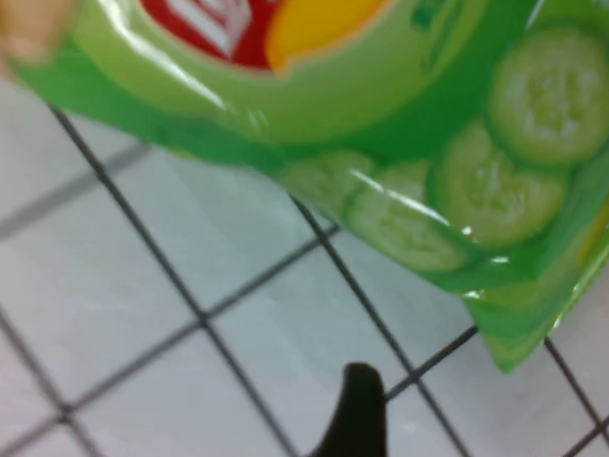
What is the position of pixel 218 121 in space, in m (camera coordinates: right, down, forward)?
(-0.018, -0.023, 0.139)

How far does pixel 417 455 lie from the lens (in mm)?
183

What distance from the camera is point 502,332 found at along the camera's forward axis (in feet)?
0.54

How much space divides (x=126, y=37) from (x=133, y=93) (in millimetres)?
12

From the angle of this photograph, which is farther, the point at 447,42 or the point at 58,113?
the point at 58,113

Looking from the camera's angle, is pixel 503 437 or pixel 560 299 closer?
pixel 560 299

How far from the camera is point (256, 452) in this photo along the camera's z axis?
173 mm

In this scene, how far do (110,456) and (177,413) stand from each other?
1.9cm

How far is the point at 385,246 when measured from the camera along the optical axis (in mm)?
152

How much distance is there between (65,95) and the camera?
0.14m

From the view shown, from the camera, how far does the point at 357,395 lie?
0.327 feet

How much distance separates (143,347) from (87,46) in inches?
3.01

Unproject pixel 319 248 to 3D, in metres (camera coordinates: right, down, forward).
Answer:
(0.004, 0.006, 0.183)

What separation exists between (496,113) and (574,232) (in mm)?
35

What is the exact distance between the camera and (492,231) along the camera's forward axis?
14.6 cm

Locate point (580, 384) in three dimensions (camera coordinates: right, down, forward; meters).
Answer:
(0.084, 0.048, 0.198)

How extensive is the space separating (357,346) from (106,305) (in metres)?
0.07

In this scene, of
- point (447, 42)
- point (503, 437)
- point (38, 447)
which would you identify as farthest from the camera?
point (503, 437)

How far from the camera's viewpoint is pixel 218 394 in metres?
0.17

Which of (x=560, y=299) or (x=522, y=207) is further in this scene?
(x=560, y=299)

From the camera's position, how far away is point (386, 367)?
0.603 ft

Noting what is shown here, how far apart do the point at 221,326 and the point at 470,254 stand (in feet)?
0.23

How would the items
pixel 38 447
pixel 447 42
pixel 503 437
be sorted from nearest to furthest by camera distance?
pixel 447 42 → pixel 38 447 → pixel 503 437
